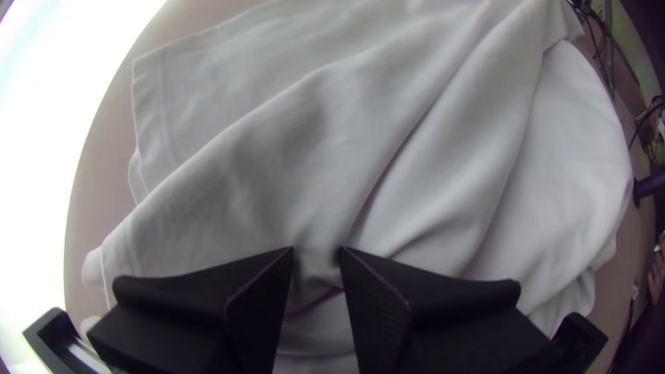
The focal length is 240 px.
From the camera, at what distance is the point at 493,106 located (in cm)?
11.7

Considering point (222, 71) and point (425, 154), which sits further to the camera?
point (222, 71)

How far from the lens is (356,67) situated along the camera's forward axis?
12.4 cm

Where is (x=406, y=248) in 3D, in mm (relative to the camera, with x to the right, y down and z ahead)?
(43, 27, 106)

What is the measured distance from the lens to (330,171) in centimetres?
11.6

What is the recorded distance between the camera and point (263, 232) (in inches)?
4.47

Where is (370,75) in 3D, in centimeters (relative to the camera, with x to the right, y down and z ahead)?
(3.1, -6.6, 12.2)

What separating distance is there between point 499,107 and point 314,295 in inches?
6.41

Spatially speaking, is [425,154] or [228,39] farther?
[228,39]

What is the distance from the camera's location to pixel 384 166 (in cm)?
11.5

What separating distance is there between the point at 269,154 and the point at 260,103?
0.117 ft

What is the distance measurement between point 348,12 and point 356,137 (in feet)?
0.38

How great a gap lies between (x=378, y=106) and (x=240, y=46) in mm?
110

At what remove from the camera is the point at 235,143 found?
0.385 feet

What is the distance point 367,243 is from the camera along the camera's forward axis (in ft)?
0.36

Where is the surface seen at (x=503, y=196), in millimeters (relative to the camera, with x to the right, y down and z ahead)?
(109, 3, 108)

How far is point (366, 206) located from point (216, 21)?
195 mm

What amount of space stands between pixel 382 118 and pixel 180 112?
5.03 inches

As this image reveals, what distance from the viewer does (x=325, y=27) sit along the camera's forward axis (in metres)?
0.14

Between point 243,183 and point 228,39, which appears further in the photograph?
point 228,39

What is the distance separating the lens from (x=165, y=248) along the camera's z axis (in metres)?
0.11
